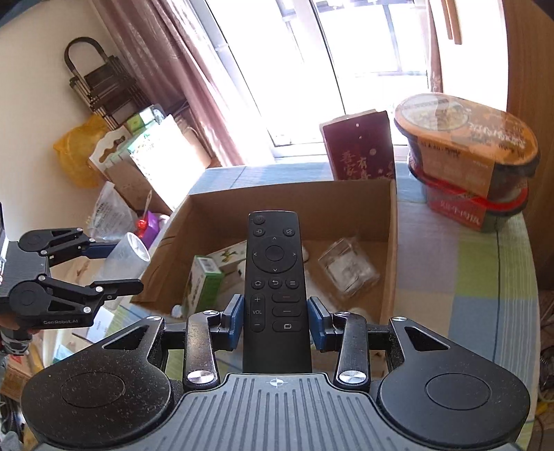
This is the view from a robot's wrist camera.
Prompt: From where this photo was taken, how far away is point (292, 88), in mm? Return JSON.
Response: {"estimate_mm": 1428}

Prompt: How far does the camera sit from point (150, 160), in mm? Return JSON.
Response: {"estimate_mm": 1059}

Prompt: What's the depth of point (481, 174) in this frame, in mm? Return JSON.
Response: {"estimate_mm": 219}

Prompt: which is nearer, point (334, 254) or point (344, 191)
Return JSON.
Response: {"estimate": "point (344, 191)"}

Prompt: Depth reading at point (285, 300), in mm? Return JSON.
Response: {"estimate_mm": 122}

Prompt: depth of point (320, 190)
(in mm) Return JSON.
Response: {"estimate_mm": 333}

